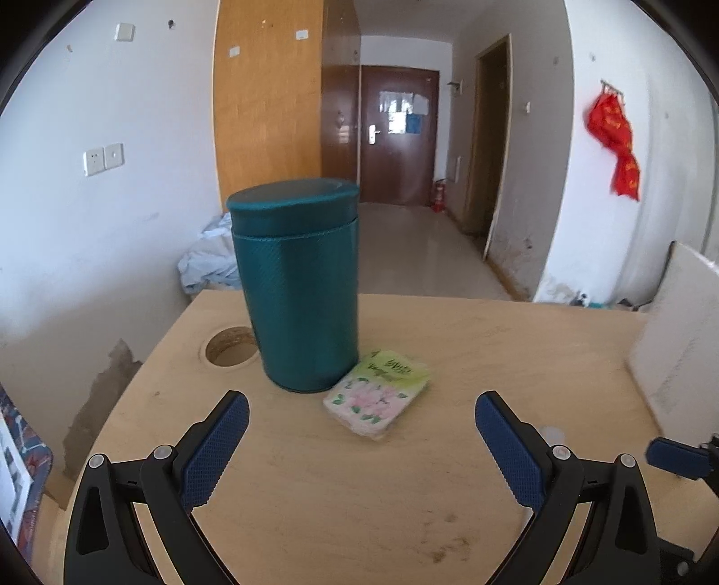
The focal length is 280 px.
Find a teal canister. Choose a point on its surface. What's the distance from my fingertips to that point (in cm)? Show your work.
Where the fingertips would meet: at (360, 384), depth ~ 13.1 cm
Teal canister: at (293, 230), depth ~ 13.6 cm
Forward = object depth - fingertip depth = 13.6 - 13.1 = 0.5 cm
Right of the fingertips ~ -3.5 cm
Down from the fingertips ~ -7.7 cm
Distance = sqrt(forward**2 + right**2 + down**2) = sqrt(0.5**2 + (-3.5)**2 + (-7.7)**2) = 8.5 cm
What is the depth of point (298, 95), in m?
0.984
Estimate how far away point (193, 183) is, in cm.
102.6
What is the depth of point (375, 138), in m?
3.125
